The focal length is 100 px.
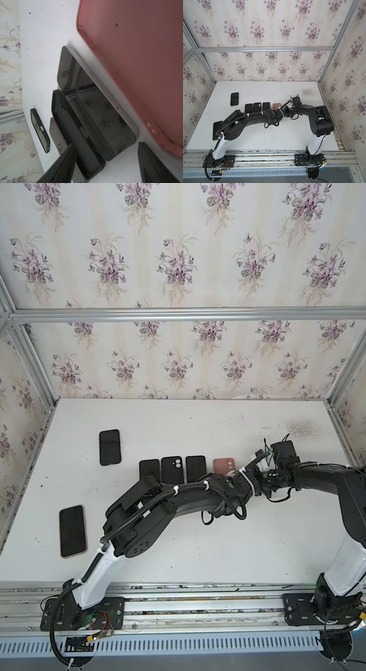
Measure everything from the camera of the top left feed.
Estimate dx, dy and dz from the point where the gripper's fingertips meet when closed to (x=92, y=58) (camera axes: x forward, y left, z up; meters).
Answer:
(0.031, 0.013, 0.087)

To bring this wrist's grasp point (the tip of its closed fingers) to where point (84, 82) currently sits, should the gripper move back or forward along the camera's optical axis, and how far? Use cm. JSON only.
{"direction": "forward", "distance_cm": 4.0}

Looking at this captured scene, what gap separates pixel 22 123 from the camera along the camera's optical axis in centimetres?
69.8

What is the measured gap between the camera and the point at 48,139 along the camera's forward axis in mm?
352

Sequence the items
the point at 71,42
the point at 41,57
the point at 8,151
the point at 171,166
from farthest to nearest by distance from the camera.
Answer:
the point at 8,151 → the point at 41,57 → the point at 71,42 → the point at 171,166

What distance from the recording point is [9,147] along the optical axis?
2.001 feet

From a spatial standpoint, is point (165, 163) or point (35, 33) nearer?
point (165, 163)

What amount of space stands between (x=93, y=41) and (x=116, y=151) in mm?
115

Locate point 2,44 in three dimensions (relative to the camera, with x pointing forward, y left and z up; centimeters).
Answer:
(42.2, 31.2, 15.8)

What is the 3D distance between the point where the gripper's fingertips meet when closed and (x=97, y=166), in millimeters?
72

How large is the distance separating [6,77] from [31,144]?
36.3 cm

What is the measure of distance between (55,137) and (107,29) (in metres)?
0.26

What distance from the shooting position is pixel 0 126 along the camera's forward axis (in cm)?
65.3

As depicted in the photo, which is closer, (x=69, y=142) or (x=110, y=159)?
(x=110, y=159)

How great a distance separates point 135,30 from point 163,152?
94 mm

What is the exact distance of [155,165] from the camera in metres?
0.06

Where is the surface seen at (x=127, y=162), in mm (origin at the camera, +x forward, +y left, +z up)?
(110, -41, -74)

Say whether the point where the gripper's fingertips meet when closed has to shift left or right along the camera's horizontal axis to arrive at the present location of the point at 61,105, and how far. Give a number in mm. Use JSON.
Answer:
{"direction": "left", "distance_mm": 68}

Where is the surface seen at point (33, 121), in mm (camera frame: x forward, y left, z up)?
(425, 210, -104)

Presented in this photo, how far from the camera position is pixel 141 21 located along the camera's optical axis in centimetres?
6.6

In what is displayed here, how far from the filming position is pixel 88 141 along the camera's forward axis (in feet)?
0.51

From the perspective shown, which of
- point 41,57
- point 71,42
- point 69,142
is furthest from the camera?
point 41,57

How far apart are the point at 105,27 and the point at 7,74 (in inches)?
22.08

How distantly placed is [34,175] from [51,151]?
0.32 metres

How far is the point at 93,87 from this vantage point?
0.12 metres

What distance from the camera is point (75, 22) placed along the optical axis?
0.13 meters

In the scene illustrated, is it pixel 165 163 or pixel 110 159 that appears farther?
pixel 110 159
